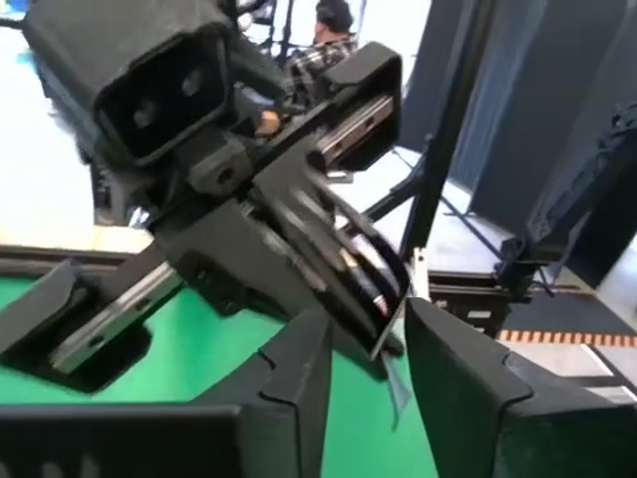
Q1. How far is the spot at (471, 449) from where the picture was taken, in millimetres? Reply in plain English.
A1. The estimated depth of the spot at (471, 449) from the camera is 68 millimetres.

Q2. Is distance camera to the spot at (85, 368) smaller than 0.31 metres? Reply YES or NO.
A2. YES

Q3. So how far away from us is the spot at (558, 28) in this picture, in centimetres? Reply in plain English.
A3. Looking through the camera, the spot at (558, 28) is about 258 centimetres away.

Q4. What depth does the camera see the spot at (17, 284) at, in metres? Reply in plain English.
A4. The spot at (17, 284) lies at roughly 0.64 metres from the camera.

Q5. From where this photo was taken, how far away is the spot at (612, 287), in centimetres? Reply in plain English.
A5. The depth of the spot at (612, 287) is 273 centimetres.

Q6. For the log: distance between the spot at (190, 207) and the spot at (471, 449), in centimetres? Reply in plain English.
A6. distance from the spot at (190, 207) to the spot at (471, 449) is roughly 11 centimetres

